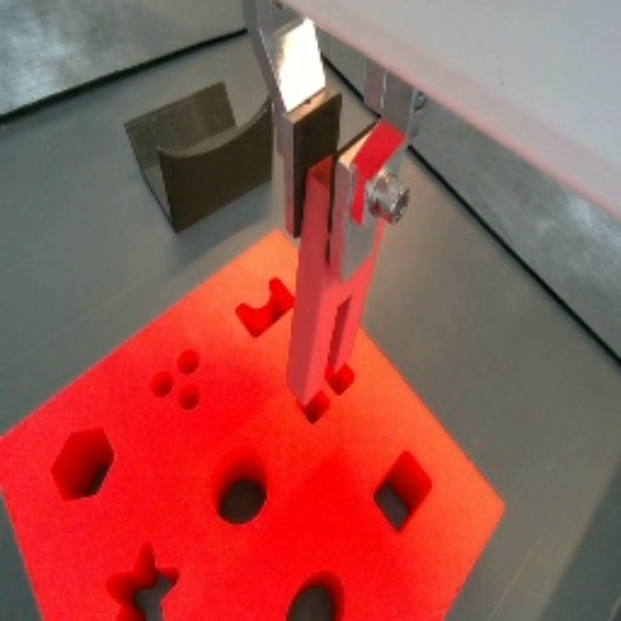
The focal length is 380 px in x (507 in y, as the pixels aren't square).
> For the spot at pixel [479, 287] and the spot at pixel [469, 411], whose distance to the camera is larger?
the spot at pixel [479, 287]
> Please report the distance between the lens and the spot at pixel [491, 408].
32.4 cm
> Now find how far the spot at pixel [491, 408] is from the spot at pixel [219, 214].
29.6 cm
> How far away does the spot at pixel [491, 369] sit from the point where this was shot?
34.1 cm
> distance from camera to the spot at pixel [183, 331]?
27.7 cm
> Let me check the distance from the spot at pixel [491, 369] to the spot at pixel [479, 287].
7.2 cm
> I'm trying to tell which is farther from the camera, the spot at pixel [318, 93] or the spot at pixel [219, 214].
the spot at pixel [219, 214]
